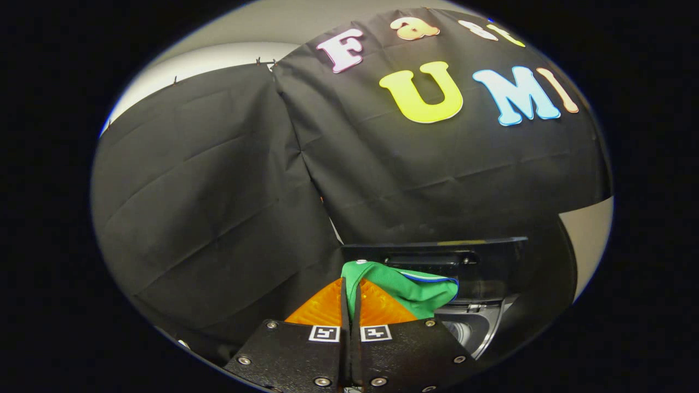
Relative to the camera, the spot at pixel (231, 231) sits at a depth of 57.0 cm.
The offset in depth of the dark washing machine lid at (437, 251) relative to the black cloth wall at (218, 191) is -30.1 cm.
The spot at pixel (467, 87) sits 47.5 cm from the camera.
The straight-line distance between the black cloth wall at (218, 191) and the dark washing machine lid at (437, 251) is 72.6 cm.
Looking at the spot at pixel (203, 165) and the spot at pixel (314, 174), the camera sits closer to the spot at pixel (203, 165).
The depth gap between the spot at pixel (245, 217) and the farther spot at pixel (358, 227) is 22.6 cm.
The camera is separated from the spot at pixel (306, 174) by 80.1 cm.
